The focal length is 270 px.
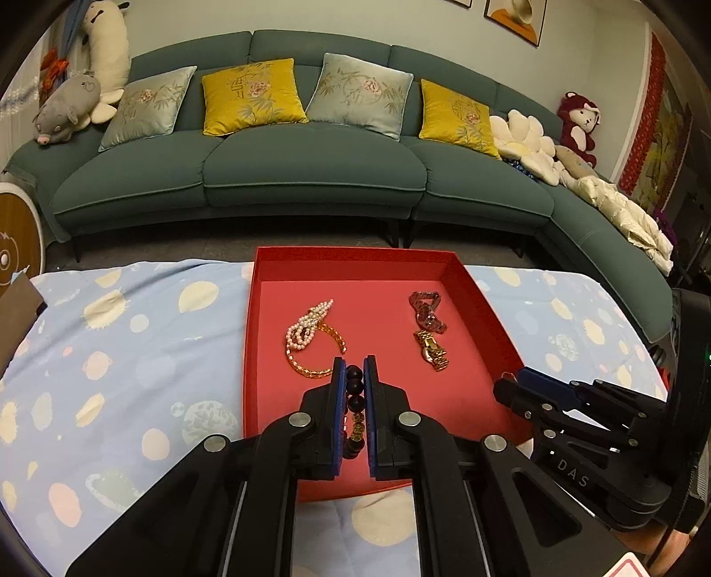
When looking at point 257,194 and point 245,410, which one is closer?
point 245,410

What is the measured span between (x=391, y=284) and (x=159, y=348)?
27.5 cm

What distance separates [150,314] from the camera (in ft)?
0.801

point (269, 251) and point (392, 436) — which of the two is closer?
point (392, 436)

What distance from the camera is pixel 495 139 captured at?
1.108 meters

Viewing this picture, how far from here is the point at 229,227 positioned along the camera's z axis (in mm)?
1023

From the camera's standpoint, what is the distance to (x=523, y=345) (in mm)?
303

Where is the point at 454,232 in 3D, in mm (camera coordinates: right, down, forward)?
(485, -328, 1282)

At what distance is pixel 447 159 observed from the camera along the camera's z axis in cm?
89.0

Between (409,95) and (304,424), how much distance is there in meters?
1.424

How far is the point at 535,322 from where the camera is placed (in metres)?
0.338

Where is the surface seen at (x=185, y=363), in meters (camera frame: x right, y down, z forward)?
(-0.159, 0.060, 0.214)

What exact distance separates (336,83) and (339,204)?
24.18 inches

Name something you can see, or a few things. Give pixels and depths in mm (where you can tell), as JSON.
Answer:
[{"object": "green sofa", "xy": [311, 168], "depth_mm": 725}, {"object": "silver watch", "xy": [427, 310], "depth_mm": 296}, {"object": "red tray", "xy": [489, 310], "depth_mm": 270}, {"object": "gold watch", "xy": [430, 349], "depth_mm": 266}, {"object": "dark bead bracelet", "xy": [354, 400]}]

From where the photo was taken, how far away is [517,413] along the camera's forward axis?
140 millimetres

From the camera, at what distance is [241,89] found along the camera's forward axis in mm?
787

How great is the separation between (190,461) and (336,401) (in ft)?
0.169

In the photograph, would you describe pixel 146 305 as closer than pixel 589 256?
Yes
